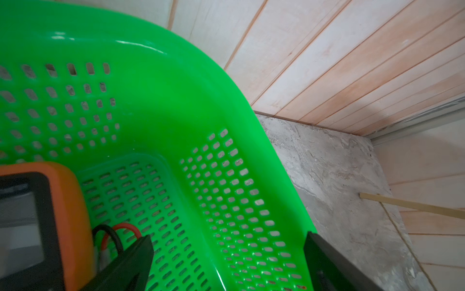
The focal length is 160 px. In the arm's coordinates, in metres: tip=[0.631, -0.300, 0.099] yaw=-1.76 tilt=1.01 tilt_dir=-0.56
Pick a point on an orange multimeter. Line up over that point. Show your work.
Orange multimeter: at (46, 231)
Where the gripper would land: (189, 237)
Gap right in the image ≈ -0.085 m
Gap up in the image ≈ 0.004 m
Image right, in the arm's axes = (cos(yaw), sin(yaw)) = (cos(-1.76), sin(-1.76)) = (-0.188, -0.982)
Image up, in the arm's axes = (-sin(yaw), cos(yaw)) = (0.982, -0.188)
Move = gap right · image right + gap up · image up = -0.085 · (-0.188, -0.982) + 0.004 · (0.982, -0.188) = (0.020, 0.083) m
Goal = tip + move = (0.631, -0.300) + (0.020, 0.083) = (0.651, -0.217) m
Distance to move = √(0.020² + 0.083²) = 0.085 m
Lined up already (within 0.02 m)? 0.085 ≥ 0.02, so no
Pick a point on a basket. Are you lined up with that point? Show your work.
Basket: at (118, 103)
Where the gripper would land: (189, 237)
Gap right in the image ≈ -0.074 m
Gap up in the image ≈ 0.076 m
Image right, in the arm's axes = (cos(yaw), sin(yaw)) = (cos(-1.76), sin(-1.76)) = (-0.188, -0.982)
Image up, in the arm's axes = (-sin(yaw), cos(yaw)) = (0.982, -0.188)
Move = gap right · image right + gap up · image up = -0.074 · (-0.188, -0.982) + 0.076 · (0.982, -0.188) = (0.089, 0.058) m
Goal = tip + move = (0.631, -0.300) + (0.089, 0.058) = (0.720, -0.242) m
Distance to move = √(0.089² + 0.058²) = 0.106 m
Lined up (within 0.02 m)? 0.106 ≥ 0.02, so no
